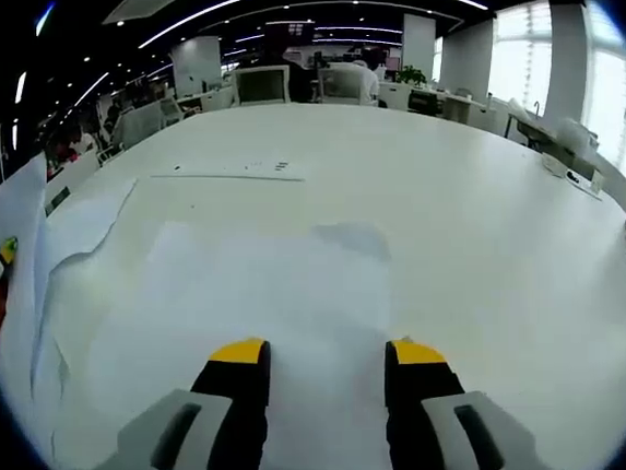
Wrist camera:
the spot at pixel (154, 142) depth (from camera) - 57.2 centimeters.
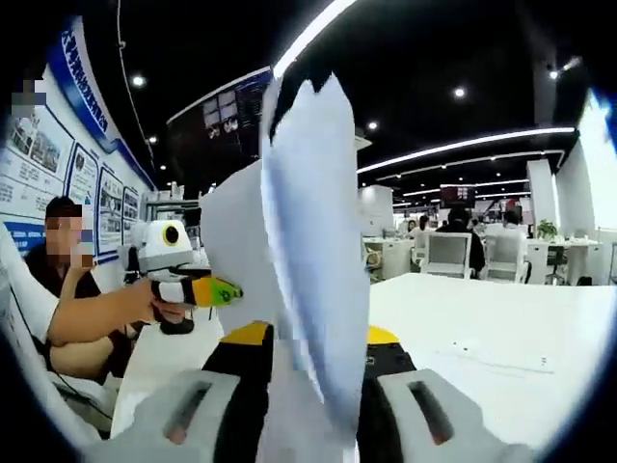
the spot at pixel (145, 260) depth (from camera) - 19.6 centimeters.
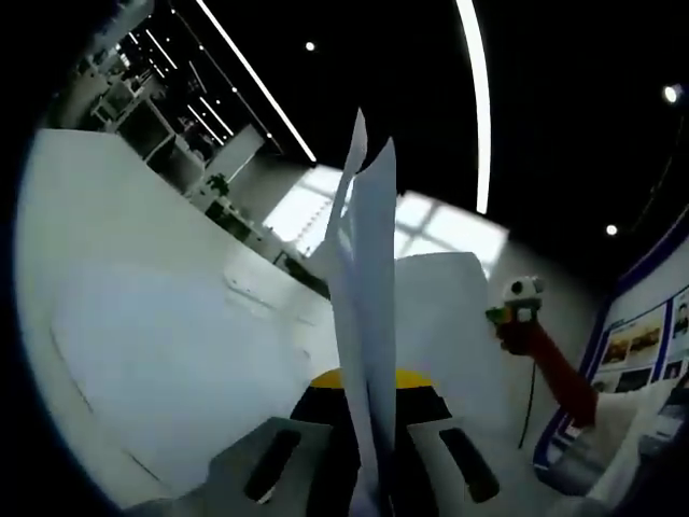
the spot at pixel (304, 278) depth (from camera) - 286.7 centimeters.
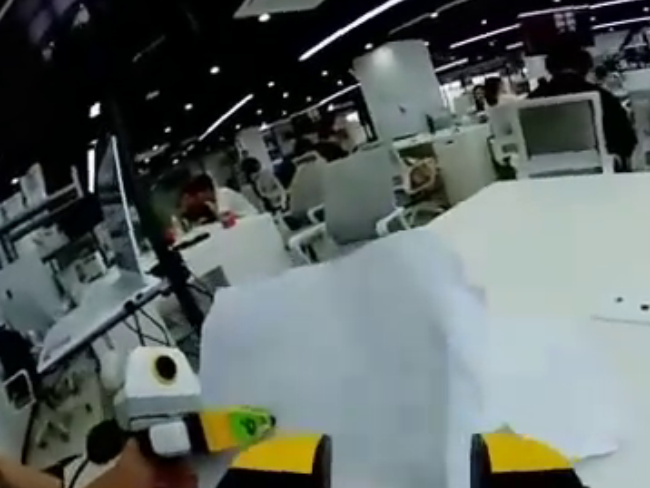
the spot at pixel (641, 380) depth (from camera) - 21.6 centimeters.
